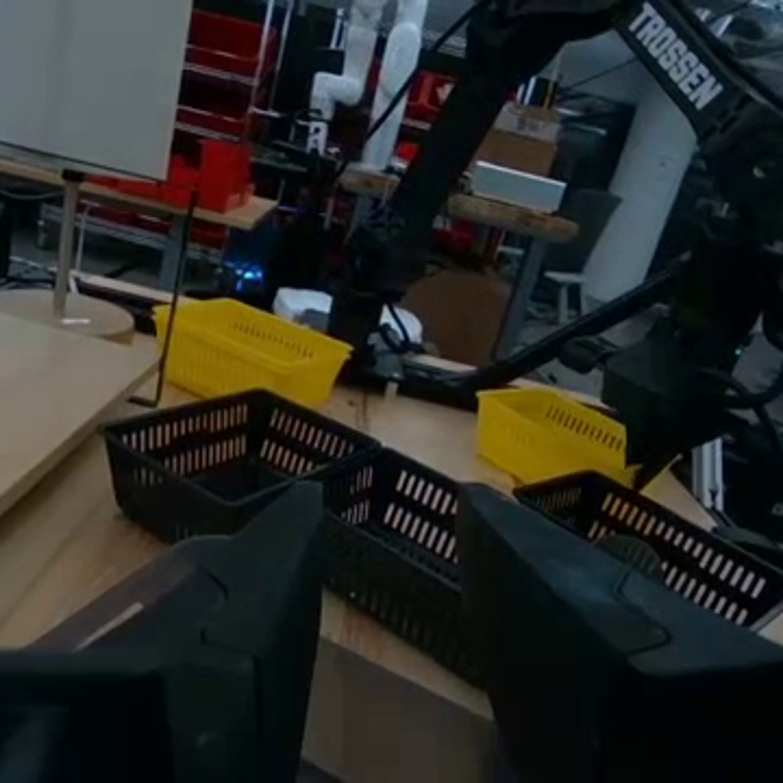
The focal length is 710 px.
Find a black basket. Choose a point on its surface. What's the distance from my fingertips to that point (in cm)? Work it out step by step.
Where the fingertips would meet: pixel (401, 521), depth ≈ 11.0 cm
Black basket: pixel (207, 457), depth ≈ 51.1 cm
Forward = object depth − fingertip depth = 51.1 − 11.0 = 40.1 cm
Right of the fingertips ≈ -10.3 cm
Down from the fingertips ≈ 2.4 cm
Total distance = √(forward² + right² + down²) = √(40.1² + (-10.3)² + 2.4²) = 41.5 cm
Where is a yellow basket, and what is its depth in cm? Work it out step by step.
Pixel: (240, 349)
Edge pixels: (172, 339), (338, 372)
Apparent size = √((338 − 172)² + (372 − 339)²) = 169 px
True size ≈ 15.4 cm
Distance from the camera = focal length × true size / apparent size = 710 × 15.4 / 169 = 64.7 cm
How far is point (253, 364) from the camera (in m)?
0.61
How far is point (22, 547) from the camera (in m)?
0.37
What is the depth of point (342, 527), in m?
0.39
